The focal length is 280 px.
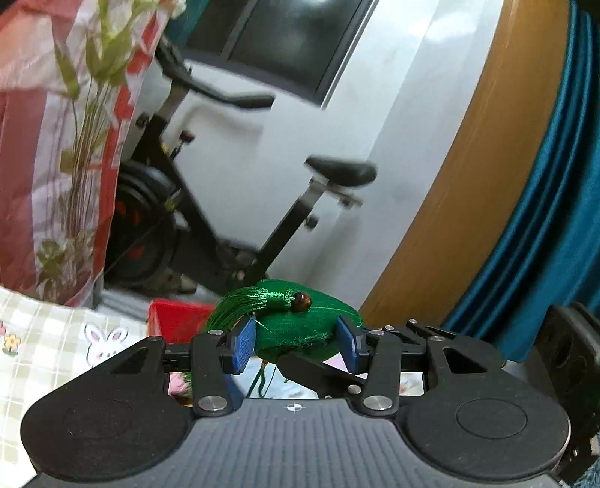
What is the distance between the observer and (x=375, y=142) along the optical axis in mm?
1155

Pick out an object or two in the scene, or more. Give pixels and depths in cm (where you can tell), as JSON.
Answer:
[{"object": "red box", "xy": [175, 318], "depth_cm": 31.3}, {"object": "counter", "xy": [55, 338]}]

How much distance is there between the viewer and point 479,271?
0.763m

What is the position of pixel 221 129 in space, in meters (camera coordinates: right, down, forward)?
(-0.313, -0.526, 1.068)

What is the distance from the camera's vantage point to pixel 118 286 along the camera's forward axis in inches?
39.41

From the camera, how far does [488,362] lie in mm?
71

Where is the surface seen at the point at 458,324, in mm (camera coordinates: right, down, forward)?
(552, 238, 819)

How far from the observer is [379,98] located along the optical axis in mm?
1068

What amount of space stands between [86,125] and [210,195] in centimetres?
71.6

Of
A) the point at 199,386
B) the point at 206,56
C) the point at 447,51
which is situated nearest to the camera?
the point at 199,386

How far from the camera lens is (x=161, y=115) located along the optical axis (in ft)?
2.521

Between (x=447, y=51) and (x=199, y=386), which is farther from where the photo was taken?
(x=447, y=51)

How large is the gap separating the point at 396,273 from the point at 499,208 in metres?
0.390

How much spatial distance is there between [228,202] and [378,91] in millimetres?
835

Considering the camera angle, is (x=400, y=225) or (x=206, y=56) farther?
(x=206, y=56)

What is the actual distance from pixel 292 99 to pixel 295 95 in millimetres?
30

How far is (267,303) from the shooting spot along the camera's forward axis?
0.146 meters

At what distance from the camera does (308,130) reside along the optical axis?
111.8 cm
